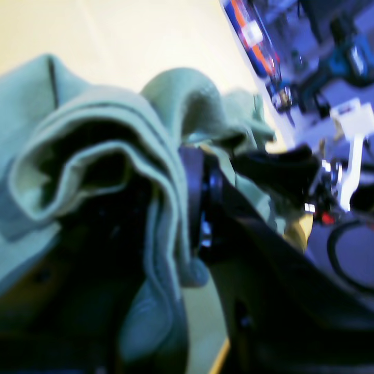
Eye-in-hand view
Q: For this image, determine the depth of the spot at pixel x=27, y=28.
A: 16.2 centimeters
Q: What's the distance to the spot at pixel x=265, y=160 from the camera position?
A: 31.1 centimeters
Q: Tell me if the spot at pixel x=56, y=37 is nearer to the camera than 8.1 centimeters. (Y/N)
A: N
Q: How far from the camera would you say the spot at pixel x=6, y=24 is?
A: 15.1 centimeters
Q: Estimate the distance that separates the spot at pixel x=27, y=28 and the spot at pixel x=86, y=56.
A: 4.1 centimeters
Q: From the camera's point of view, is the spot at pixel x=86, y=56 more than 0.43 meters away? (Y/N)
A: N
